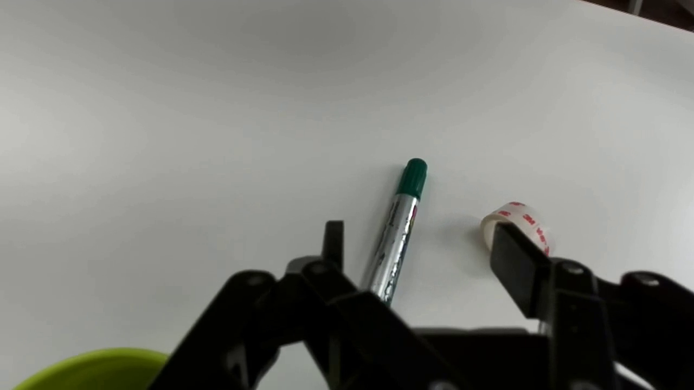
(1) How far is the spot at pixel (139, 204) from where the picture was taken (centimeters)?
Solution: The camera is 25.2 cm from the spot at pixel (139, 204).
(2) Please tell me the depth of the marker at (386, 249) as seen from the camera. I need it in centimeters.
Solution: Close to 25.9 cm.
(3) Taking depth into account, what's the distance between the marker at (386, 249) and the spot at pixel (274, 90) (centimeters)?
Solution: That's roughly 15.0 cm.
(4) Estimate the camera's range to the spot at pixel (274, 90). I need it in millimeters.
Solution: Depth: 306 mm.
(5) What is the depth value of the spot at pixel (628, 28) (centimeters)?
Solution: It's roughly 41.4 cm from the lens.
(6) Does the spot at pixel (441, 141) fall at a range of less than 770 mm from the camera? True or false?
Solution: true
